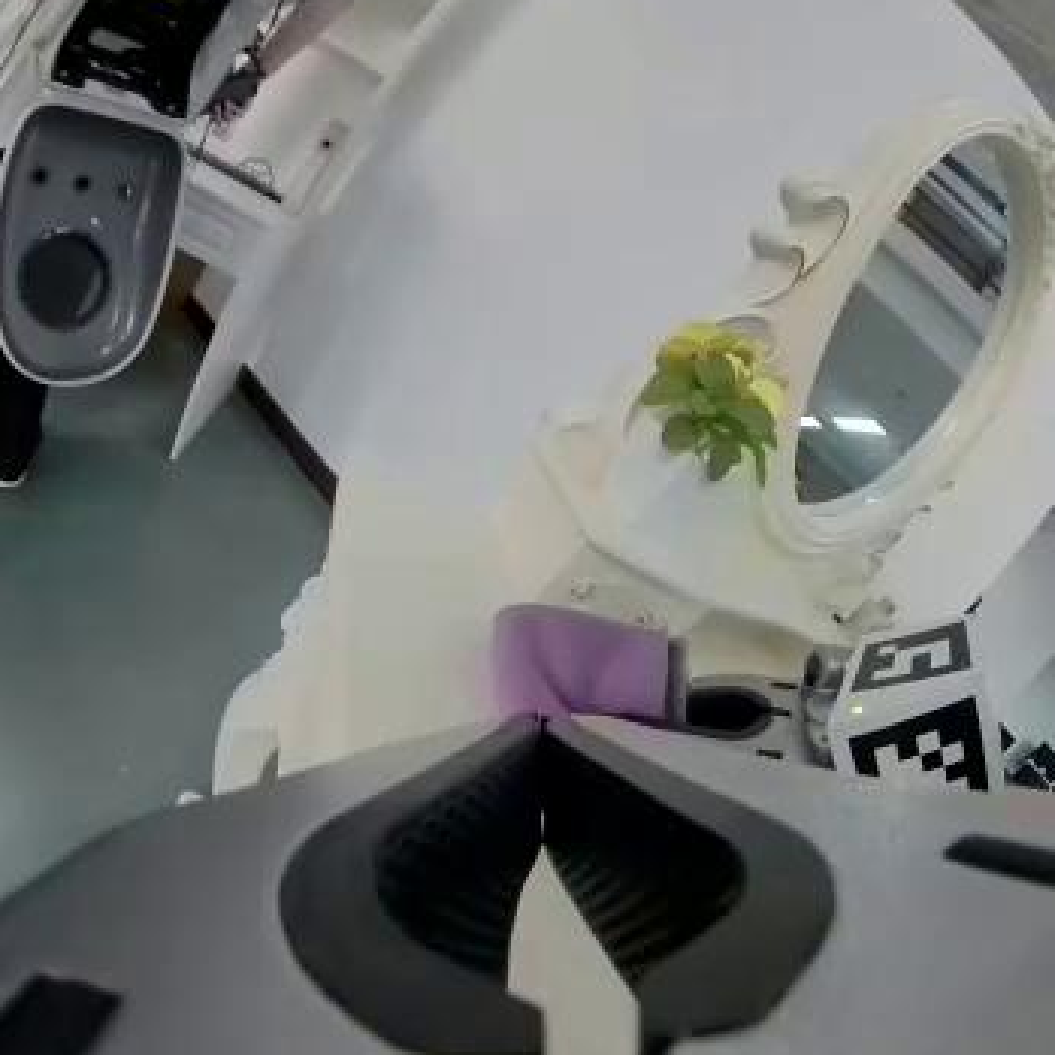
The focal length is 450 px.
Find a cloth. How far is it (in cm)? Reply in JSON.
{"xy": [587, 663], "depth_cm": 25.0}
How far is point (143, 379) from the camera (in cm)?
131.5
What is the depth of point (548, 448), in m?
0.372
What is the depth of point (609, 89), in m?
1.089
